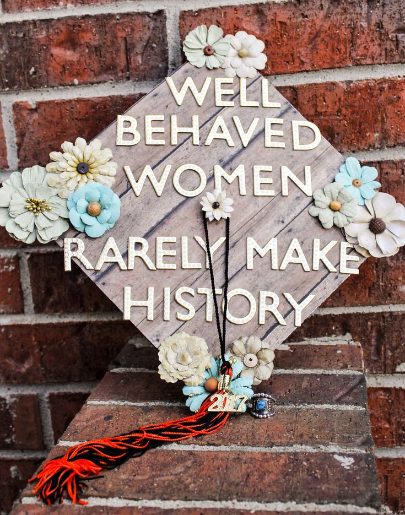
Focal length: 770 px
1. I need the length of the brick at (229, 483). Round it.
I'd guess 10 inches.
2. What's the straight distance from the gold '2017' tag at (227, 402) over to the brick at (229, 483)? Round it.
Best guess: 4 inches.
3. Which of the gold '2017' tag at (227, 402) and the flower cluster at (225, 51) is the physically bigger object?
The flower cluster, in real size.
4. In terms of distance to the camera, which is greater: the flower cluster at (225, 51) or the brick at (229, 483)?
the flower cluster
